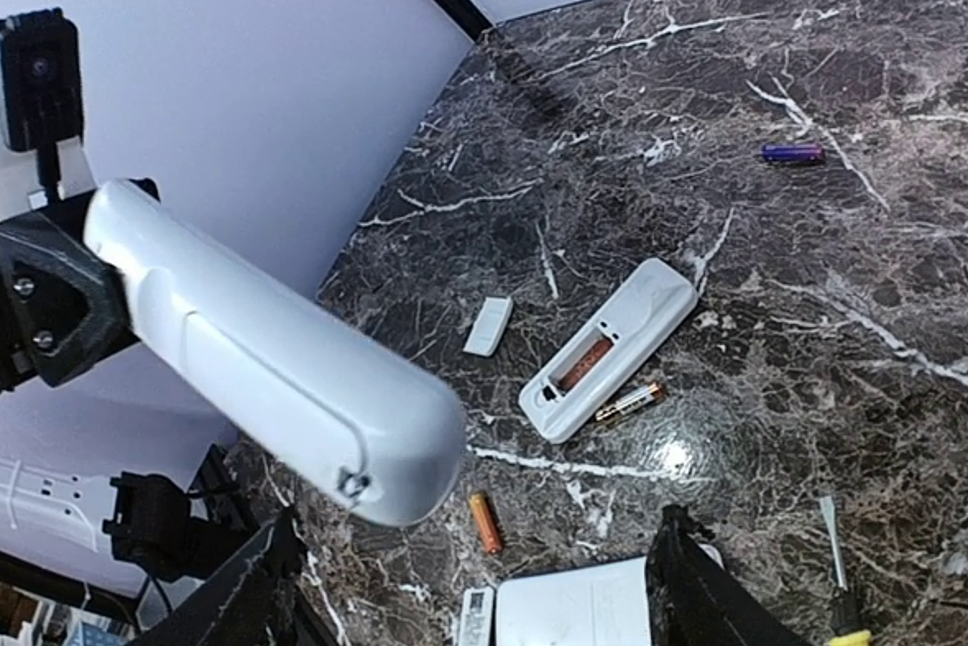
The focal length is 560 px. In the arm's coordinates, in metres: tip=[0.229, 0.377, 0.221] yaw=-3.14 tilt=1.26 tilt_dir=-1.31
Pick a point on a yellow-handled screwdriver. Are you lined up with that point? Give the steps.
Yellow-handled screwdriver: at (845, 622)
Where the gripper would land, going straight down: (745, 603)
Error right in the picture ≈ 0.048 m
Error up in the picture ≈ -0.023 m
Picture right, in the arm's axes = (cos(yaw), sin(yaw)) = (cos(-3.14), sin(-3.14)) = (-1.000, -0.002)
Picture up, in the arm's axes = (-sin(yaw), cos(yaw)) = (0.002, -1.000)
Move = error right × picture right + error up × picture up = 0.048 × (-1.000, -0.002) + (-0.023) × (0.002, -1.000) = (-0.048, 0.023) m
Goal = tip + move = (0.229, 0.377) + (-0.048, 0.023) = (0.181, 0.400) m
Length of the move = √((-0.048)² + 0.023²) = 0.053 m
Lined up (within 0.02 m)? 0.053 ≥ 0.02, so no
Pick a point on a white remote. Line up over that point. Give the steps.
White remote: at (477, 613)
Where the gripper would land, going straight down: (745, 603)
Error right in the picture ≈ -0.164 m
Error up in the picture ≈ 0.018 m
Picture right, in the arm's axes = (cos(yaw), sin(yaw)) = (cos(-3.14), sin(-3.14)) = (-1.000, -0.002)
Picture up, in the arm's axes = (-sin(yaw), cos(yaw)) = (0.002, -1.000)
Move = error right × picture right + error up × picture up = -0.164 × (-1.000, -0.002) + 0.018 × (0.002, -1.000) = (0.164, -0.018) m
Goal = tip + move = (0.229, 0.377) + (0.164, -0.018) = (0.393, 0.359) m
Length of the move = √(0.164² + (-0.018)²) = 0.165 m
Lined up already (within 0.02 m)? 0.165 ≥ 0.02, so no
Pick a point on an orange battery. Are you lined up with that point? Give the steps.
Orange battery: at (480, 507)
Where the gripper would land, going straight down: (745, 603)
Error right in the picture ≈ -0.158 m
Error up in the picture ≈ 0.090 m
Picture right, in the arm's axes = (cos(yaw), sin(yaw)) = (cos(-3.14), sin(-3.14)) = (-1.000, -0.002)
Picture up, in the arm's axes = (-sin(yaw), cos(yaw)) = (0.002, -1.000)
Move = error right × picture right + error up × picture up = -0.158 × (-1.000, -0.002) + 0.090 × (0.002, -1.000) = (0.158, -0.090) m
Goal = tip + move = (0.229, 0.377) + (0.158, -0.090) = (0.387, 0.287) m
Length of the move = √(0.158² + (-0.090)²) = 0.182 m
Lined up (within 0.02 m)? 0.182 ≥ 0.02, so no
